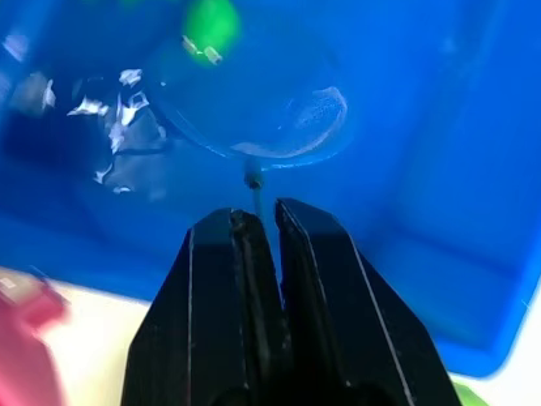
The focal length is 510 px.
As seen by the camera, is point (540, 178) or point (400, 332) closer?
point (400, 332)

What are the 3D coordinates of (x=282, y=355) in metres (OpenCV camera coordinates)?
(0.001, 0.019, 0.065)

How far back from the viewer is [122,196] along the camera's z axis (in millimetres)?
166

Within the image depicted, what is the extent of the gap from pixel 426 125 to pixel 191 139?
0.12 metres

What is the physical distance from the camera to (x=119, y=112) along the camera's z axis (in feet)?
0.53

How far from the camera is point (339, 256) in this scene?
0.237ft

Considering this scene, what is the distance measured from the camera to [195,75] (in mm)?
171

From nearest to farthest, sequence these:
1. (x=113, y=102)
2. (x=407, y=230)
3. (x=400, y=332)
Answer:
1. (x=400, y=332)
2. (x=113, y=102)
3. (x=407, y=230)

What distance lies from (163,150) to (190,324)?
117mm

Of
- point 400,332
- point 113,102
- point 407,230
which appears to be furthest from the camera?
point 407,230

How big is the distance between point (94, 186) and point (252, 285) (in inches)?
4.11

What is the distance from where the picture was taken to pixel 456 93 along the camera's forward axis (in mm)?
231

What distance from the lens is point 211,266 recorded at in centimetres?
7.0

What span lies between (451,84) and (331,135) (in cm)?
6.7

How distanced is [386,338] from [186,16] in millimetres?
135

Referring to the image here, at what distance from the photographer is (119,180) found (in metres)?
0.17

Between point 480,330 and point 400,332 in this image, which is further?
point 480,330

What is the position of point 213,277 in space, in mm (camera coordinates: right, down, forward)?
(-8, 10, 69)

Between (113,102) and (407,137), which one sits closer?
(113,102)

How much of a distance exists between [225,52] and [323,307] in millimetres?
130

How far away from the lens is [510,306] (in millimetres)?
199

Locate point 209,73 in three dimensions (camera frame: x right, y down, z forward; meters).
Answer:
(-0.021, -0.045, 0.174)

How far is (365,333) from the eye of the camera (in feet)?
0.20
